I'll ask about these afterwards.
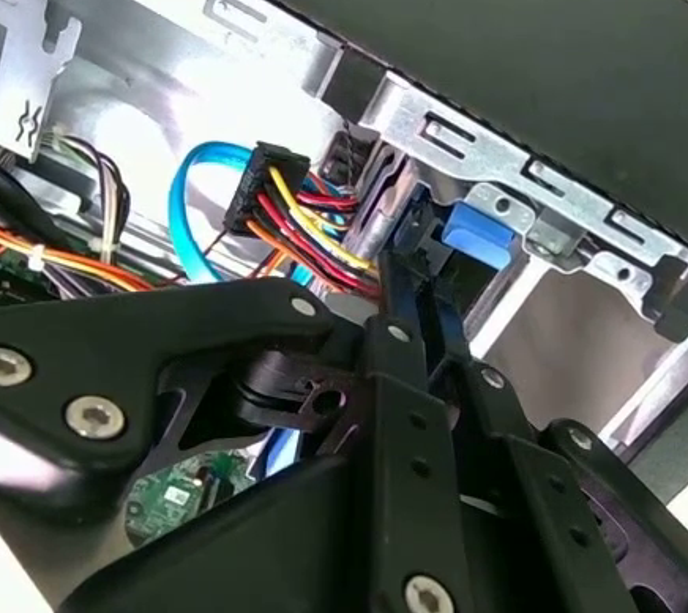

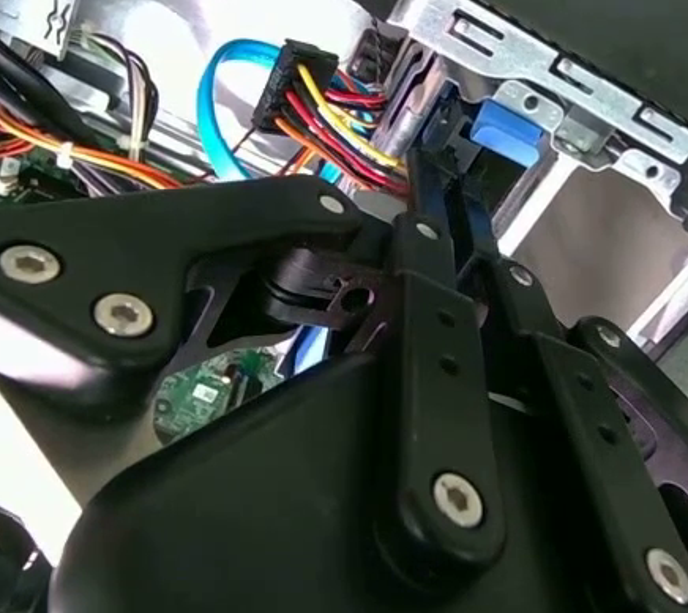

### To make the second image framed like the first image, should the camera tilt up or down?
up

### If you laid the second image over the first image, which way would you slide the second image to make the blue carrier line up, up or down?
down

